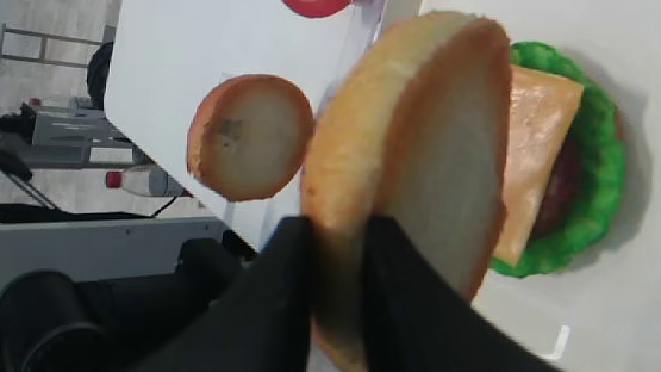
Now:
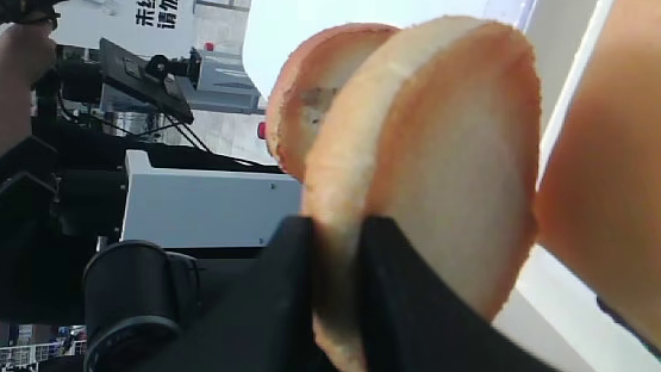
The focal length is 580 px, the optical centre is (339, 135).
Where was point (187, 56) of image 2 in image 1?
[18, 112]
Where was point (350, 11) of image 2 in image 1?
[222, 64]
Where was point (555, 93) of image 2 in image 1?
hidden
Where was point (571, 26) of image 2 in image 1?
hidden
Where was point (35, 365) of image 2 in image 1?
out of view
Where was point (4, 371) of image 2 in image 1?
out of view
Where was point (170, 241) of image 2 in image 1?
hidden
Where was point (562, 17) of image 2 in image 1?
hidden
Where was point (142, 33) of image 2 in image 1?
out of view
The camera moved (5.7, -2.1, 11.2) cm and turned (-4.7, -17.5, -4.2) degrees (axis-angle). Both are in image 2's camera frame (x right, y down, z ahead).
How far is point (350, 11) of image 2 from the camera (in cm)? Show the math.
Same point in image 1: (222, 64)
Lens distortion: small
With the camera's turn undone = (222, 64) rotated by (4.7, 17.5, 4.2) degrees = (408, 14)
Parallax in x = 408 - 350 = 58 px
Pixels from centre = 408 - 339 = 69 px
Depth = (focal length * move right - pixels from centre * move ahead) / parallax = (580 * 5.7 - 69 * 11.2) / 58 = (3306 - 772.8) / 58 = 2533.2 / 58 = 43.7 cm
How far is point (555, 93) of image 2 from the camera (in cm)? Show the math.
Same point in image 1: hidden, so can't triangulate
Depth by eye: about 25.1 cm
